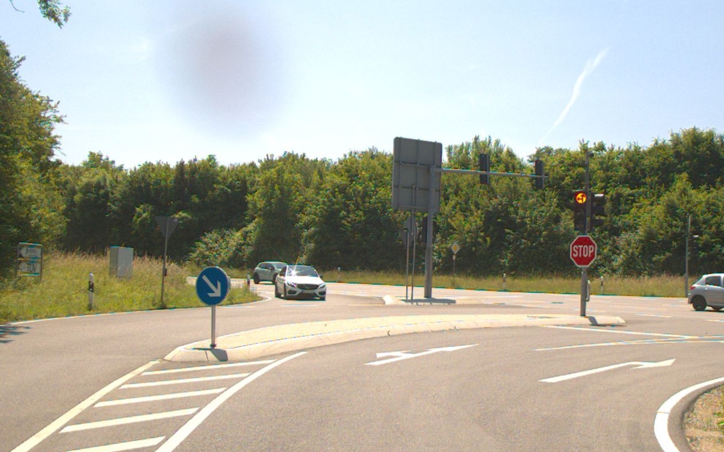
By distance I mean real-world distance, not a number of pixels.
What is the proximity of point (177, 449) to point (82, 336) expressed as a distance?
39.2ft

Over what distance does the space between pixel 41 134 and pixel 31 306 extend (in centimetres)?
1675

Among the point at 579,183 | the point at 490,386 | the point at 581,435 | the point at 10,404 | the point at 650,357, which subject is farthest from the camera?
the point at 579,183

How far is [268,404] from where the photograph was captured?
9815 millimetres

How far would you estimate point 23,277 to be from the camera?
2949 centimetres

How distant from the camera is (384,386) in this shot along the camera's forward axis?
1150 centimetres

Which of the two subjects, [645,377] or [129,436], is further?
[645,377]

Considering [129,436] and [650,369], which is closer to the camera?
[129,436]

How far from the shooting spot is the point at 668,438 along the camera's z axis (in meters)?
8.11

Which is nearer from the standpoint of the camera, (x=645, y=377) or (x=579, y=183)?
(x=645, y=377)

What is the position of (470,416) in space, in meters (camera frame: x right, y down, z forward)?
(1.04, 1.75, 9.14)

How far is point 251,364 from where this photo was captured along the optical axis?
14028 millimetres

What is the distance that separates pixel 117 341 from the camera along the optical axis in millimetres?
17894

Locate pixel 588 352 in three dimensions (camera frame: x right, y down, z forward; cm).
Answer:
(398, 212, 1667)

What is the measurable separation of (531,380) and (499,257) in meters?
62.1

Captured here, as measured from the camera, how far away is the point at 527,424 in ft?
28.7

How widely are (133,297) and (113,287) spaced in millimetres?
744

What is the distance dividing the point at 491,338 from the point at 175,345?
656cm

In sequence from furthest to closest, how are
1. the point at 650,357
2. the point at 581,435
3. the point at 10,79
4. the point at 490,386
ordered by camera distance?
the point at 10,79
the point at 650,357
the point at 490,386
the point at 581,435

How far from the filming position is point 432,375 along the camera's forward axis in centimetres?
1255

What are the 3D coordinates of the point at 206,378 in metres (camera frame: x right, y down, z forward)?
(-1.96, 1.84, 12.09)

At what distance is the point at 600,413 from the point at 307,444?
3.36 m

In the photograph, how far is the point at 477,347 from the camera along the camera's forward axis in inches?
682
